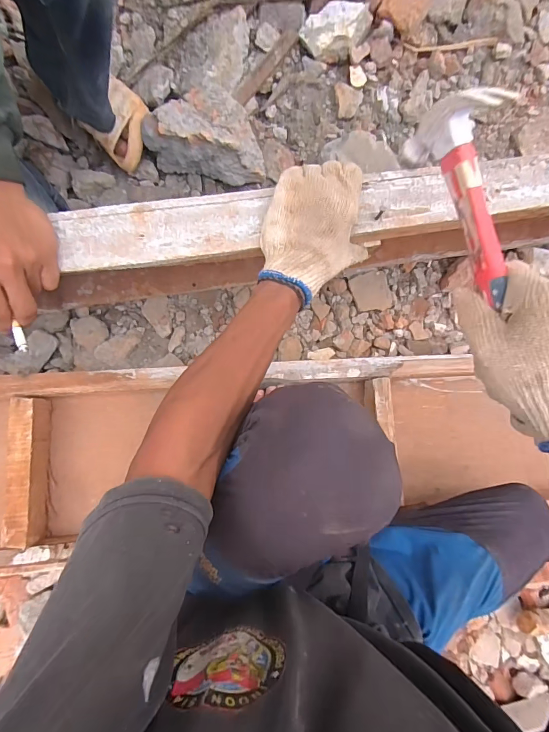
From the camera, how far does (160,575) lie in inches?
8.17

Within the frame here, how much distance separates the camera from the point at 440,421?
72.9 centimetres

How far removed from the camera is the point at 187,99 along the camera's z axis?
669 mm

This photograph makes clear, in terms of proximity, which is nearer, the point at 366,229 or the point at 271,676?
the point at 271,676

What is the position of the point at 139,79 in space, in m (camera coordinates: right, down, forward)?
(-0.260, -0.551, 0.719)

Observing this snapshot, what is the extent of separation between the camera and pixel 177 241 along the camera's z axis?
0.40 metres

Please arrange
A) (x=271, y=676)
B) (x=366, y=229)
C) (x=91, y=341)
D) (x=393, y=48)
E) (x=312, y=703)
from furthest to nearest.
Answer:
(x=393, y=48), (x=91, y=341), (x=366, y=229), (x=271, y=676), (x=312, y=703)

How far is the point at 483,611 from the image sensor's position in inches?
20.07

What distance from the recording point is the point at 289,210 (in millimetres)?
381

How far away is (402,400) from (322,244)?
1.438 feet

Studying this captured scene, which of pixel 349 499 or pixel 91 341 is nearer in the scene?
pixel 349 499

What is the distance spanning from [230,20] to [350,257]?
1.951 feet

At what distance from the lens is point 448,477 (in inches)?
28.17

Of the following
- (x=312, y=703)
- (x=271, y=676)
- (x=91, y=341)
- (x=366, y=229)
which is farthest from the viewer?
(x=91, y=341)

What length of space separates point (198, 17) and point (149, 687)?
962 mm

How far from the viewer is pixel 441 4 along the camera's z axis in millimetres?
751

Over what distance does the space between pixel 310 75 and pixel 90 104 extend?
439 millimetres

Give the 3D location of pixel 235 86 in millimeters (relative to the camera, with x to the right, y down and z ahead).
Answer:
(-79, -566, 758)

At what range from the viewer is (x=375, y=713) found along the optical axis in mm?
205

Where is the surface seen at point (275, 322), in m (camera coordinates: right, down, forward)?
(0.001, -0.040, 0.351)

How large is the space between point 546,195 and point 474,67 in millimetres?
558

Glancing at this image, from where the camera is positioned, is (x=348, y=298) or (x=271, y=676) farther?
(x=348, y=298)

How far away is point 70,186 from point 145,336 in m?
0.32
